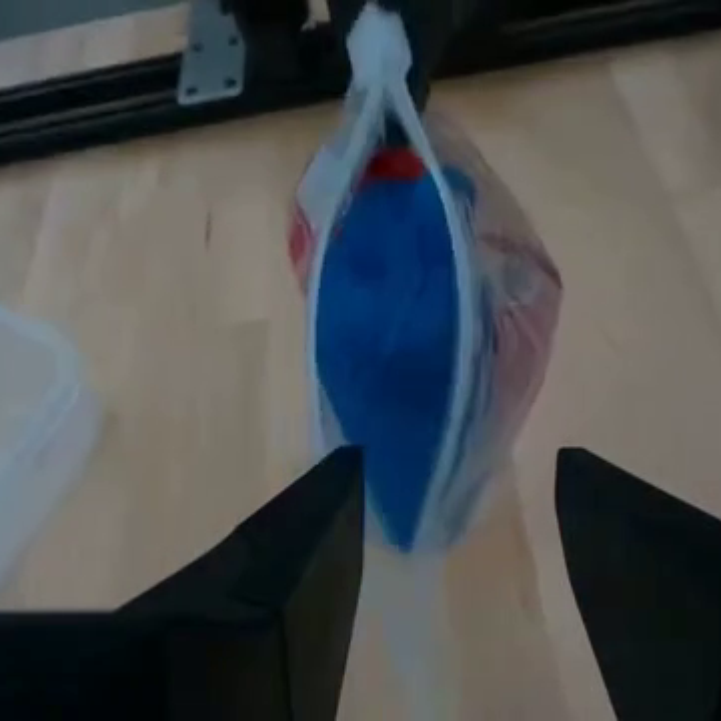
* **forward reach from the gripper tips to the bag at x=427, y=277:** 40 mm
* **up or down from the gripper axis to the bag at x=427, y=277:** up
